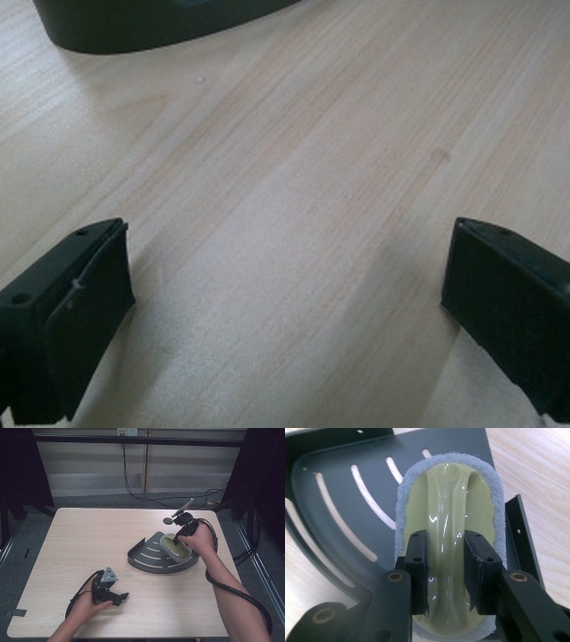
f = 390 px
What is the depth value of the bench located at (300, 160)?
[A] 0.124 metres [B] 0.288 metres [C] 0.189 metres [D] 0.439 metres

[A]

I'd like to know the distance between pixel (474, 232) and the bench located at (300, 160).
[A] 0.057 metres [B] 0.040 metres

[A]

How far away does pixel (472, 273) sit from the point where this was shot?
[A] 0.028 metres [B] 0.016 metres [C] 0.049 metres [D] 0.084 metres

[D]

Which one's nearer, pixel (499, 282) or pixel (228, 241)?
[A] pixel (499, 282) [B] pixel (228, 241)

[A]

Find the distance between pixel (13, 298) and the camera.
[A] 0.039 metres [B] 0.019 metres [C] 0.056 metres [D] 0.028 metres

[C]

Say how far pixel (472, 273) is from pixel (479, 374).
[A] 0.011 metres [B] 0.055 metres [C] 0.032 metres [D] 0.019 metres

[C]

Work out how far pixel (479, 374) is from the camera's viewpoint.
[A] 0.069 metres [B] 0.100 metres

[B]

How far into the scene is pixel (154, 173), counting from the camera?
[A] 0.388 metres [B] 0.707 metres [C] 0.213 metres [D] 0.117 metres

[D]

